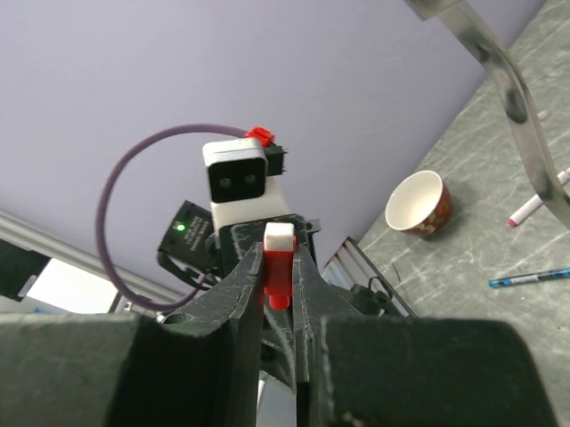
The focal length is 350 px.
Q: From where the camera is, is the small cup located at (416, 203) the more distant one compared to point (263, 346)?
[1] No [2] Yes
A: [2] Yes
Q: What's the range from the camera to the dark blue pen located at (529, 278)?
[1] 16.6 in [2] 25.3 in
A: [1] 16.6 in
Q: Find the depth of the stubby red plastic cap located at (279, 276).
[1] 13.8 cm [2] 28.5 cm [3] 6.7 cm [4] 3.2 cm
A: [1] 13.8 cm
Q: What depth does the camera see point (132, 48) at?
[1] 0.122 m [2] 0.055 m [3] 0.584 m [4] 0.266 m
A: [3] 0.584 m
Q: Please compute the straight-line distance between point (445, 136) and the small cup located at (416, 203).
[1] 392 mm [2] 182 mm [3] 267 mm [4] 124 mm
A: [2] 182 mm
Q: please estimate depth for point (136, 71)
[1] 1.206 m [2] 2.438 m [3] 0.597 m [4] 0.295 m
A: [3] 0.597 m
